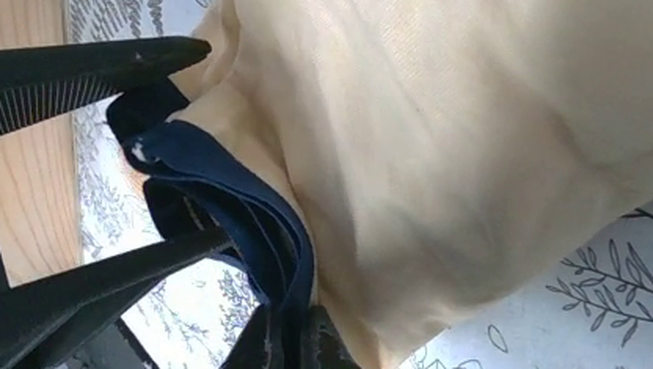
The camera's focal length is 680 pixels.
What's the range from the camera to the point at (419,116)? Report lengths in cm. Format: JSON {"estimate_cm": 11.8}
